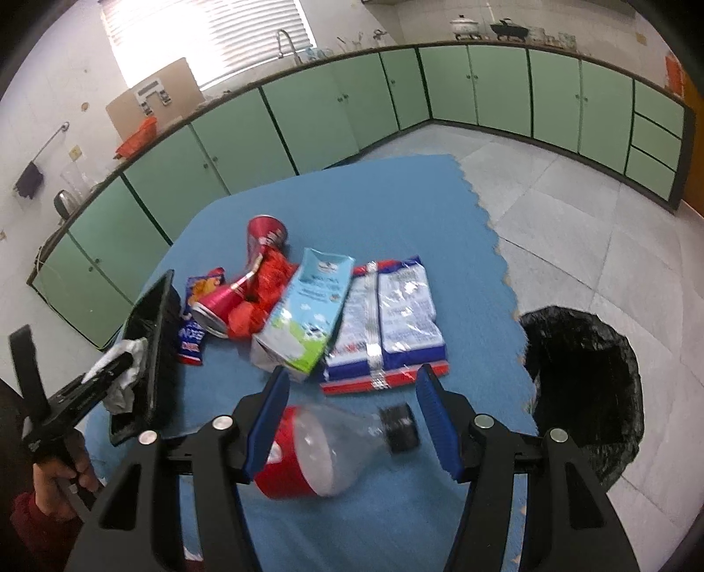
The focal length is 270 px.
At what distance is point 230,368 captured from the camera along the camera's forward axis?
0.232m

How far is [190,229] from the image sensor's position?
1.628 ft

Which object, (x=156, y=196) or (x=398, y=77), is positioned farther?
(x=398, y=77)

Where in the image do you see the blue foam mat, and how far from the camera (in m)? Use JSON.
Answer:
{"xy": [374, 206], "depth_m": 0.328}

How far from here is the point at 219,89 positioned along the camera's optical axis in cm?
124.0

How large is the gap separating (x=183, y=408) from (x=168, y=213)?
1368 mm

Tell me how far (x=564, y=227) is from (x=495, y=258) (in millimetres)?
1028

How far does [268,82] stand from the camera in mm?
1076

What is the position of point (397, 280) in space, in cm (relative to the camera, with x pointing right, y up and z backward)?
(3.9, 1.6, -23.1)

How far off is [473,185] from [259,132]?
1189 mm

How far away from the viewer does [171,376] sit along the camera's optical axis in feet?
0.724

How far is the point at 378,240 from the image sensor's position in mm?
283

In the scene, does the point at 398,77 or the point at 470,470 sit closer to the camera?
the point at 470,470

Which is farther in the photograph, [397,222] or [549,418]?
[549,418]

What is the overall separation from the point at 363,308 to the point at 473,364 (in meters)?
0.097

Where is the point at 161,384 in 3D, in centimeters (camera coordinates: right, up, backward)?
(-17.8, -8.0, -19.7)

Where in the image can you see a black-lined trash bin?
[585, 387]

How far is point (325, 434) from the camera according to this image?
127mm

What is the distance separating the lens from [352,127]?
1.546 meters
